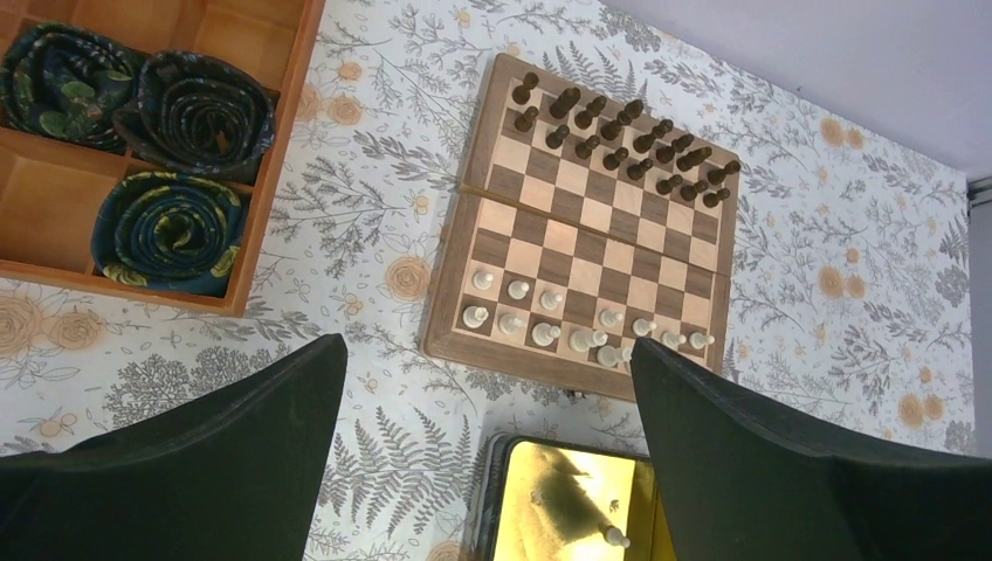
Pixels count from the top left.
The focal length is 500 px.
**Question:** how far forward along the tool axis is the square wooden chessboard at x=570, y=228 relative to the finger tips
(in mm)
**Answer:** 256 millimetres

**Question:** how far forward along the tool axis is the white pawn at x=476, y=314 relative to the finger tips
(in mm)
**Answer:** 155 millimetres

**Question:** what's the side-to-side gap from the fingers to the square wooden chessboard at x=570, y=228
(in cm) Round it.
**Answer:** right: 7 centimetres

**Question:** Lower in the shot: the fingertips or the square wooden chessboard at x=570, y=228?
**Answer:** the fingertips

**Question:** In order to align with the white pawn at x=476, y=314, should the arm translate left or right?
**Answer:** left

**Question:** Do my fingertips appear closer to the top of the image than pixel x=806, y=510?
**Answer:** yes

